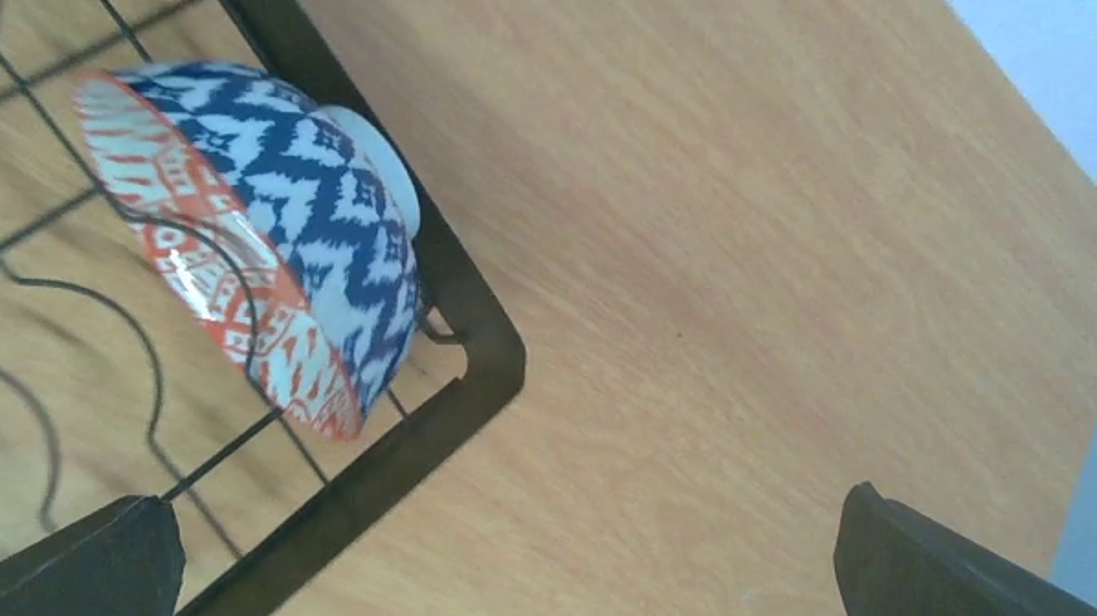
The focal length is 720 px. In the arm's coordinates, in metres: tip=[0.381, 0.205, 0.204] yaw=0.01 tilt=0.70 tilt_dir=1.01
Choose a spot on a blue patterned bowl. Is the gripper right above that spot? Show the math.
Blue patterned bowl: pixel (213, 149)
Going straight down, the gripper lands at: (309, 437)
Error right in the image ~ -0.037 m
Error up in the image ~ 0.067 m
Image right, in the arm's axes = (cos(yaw), sin(yaw)) = (cos(0.01), sin(0.01)) = (1.000, 0.010)
Image up, in the arm's axes = (-sin(yaw), cos(yaw)) = (-0.010, 1.000)
Move = error right * image right + error up * image up = -0.037 * (1.000, 0.010) + 0.067 * (-0.010, 1.000) = (-0.038, 0.067) m
Target = tip + move = (0.381, 0.205) + (-0.038, 0.067) = (0.343, 0.272) m
Distance to move = sqrt((-0.038)**2 + 0.067**2) = 0.077 m
Lined up (within 0.02 m)? 0.077 >= 0.02, so no
